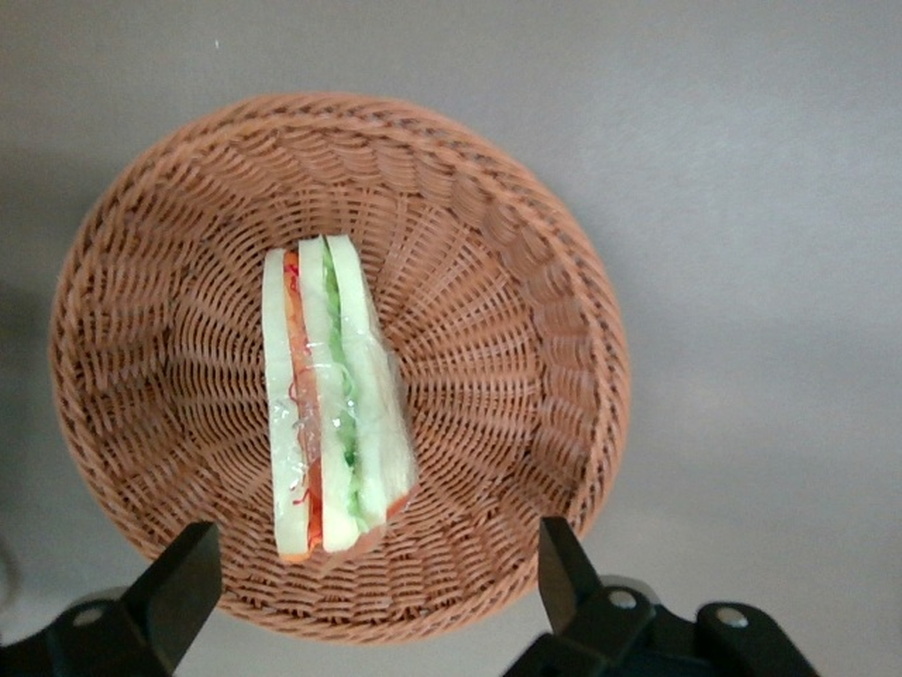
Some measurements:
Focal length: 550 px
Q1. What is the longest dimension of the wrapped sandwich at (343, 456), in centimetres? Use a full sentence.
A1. The longest measurement of the wrapped sandwich at (343, 456) is around 14.6 centimetres.

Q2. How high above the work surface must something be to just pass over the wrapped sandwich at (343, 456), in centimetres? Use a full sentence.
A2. The top of the wrapped sandwich at (343, 456) is 12.7 centimetres above the work surface.

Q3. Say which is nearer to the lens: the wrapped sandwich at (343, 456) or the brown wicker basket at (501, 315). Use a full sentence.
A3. Of the wrapped sandwich at (343, 456) and the brown wicker basket at (501, 315), nearest the camera position is the wrapped sandwich.

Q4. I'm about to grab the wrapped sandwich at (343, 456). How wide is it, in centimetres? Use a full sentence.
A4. A gripper closing on the wrapped sandwich at (343, 456) needs an opening of about 5.8 centimetres.

